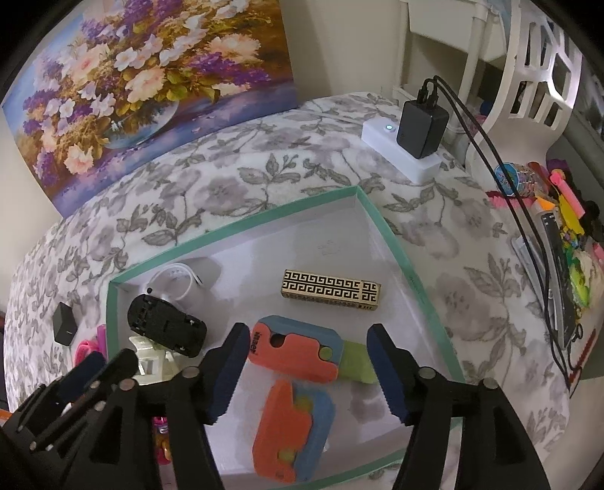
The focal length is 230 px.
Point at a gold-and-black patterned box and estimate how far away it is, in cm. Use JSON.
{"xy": [330, 289], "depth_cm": 18.4}
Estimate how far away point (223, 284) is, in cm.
20.9
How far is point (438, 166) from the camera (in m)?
0.24
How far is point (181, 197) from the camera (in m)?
0.27
